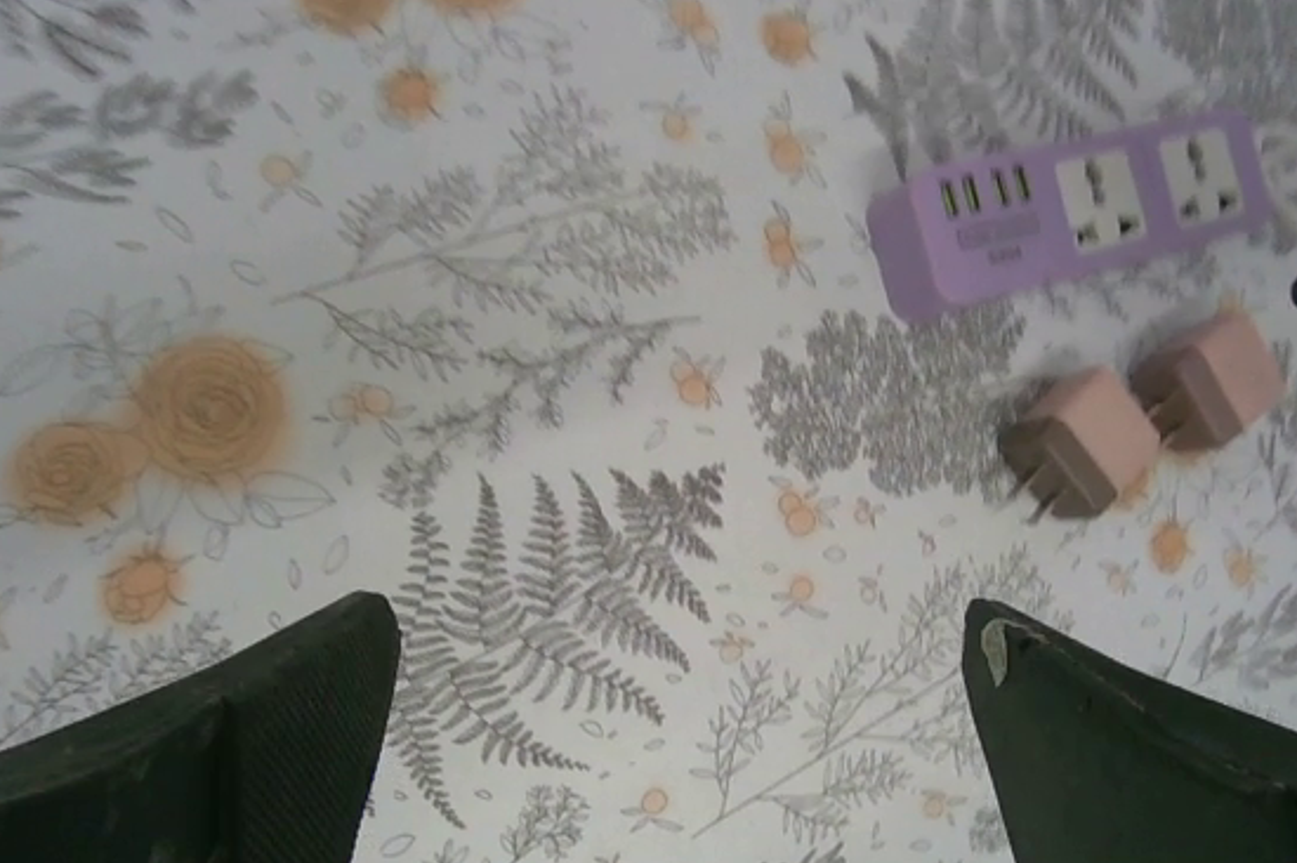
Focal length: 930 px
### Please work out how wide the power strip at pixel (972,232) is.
I'd estimate 4.9 cm.

